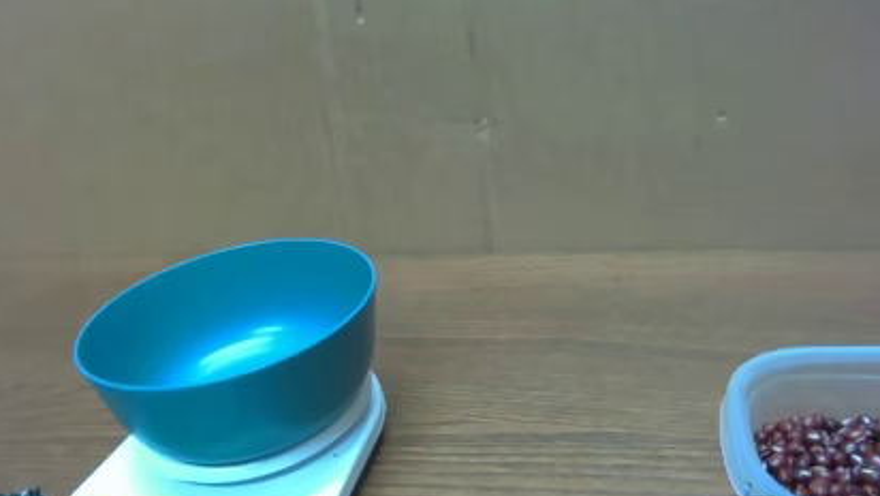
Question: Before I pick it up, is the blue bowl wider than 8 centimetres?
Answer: Yes.

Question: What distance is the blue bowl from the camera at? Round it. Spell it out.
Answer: Forty-six centimetres.

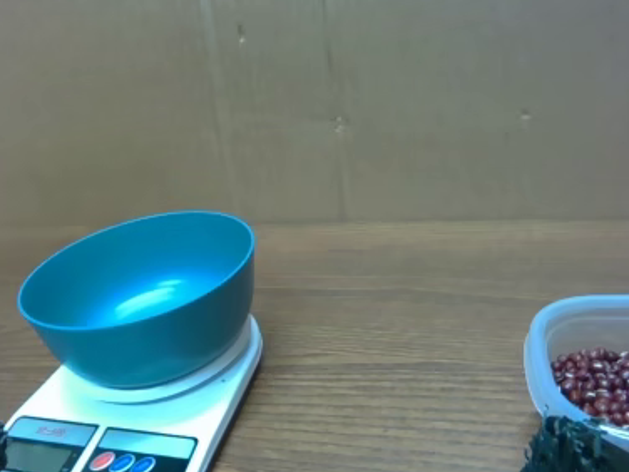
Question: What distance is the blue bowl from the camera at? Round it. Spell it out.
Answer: Forty-six centimetres.

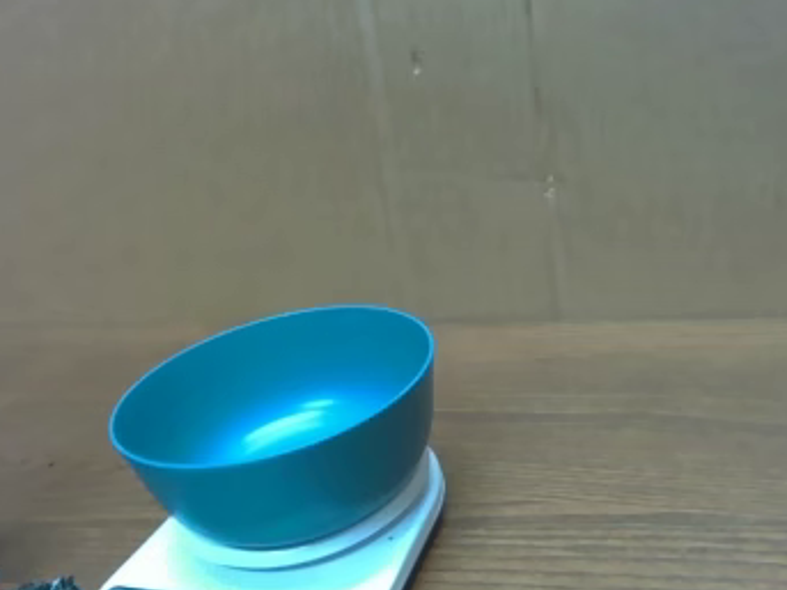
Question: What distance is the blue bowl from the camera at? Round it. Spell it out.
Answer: Forty-six centimetres.

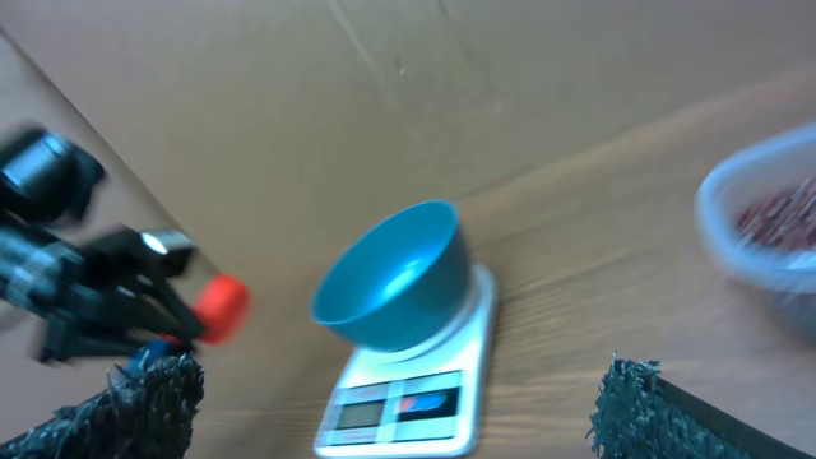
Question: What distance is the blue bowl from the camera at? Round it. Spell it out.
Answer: Thirty-three centimetres.

